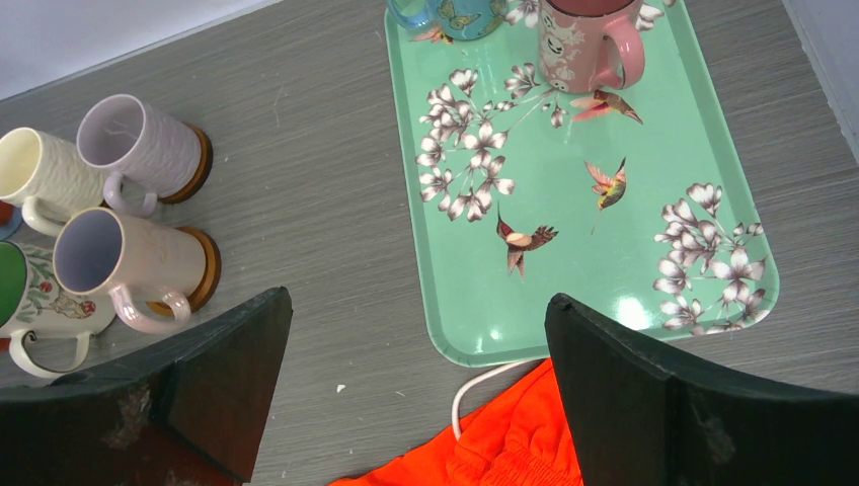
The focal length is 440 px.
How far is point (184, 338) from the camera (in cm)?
9.8
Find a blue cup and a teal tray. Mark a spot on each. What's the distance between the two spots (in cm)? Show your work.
Blue cup: at (466, 19), depth ≈ 46.4 cm
Teal tray: at (672, 265), depth ≈ 39.9 cm
Offset across the image ≈ 31.7 cm
Depth offset = 46.4 − 39.9 = 6.5 cm
Straight-line distance = √(offset across the image² + depth offset²) = √(31.7² + 6.5²) = 32.4 cm
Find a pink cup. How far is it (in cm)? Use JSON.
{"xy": [592, 48], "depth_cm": 37.6}
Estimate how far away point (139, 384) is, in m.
0.071
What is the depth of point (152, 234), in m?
0.447
